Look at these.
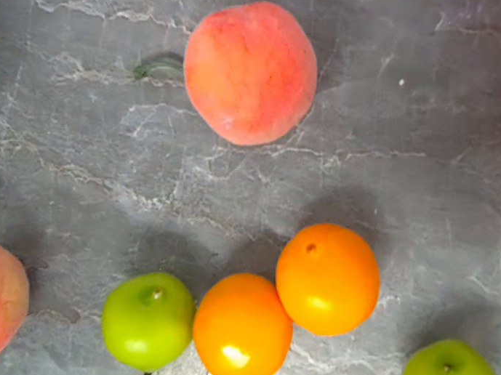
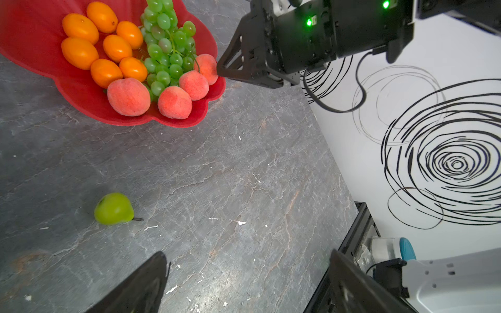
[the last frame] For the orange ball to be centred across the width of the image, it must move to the right.
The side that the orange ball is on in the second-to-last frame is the right.
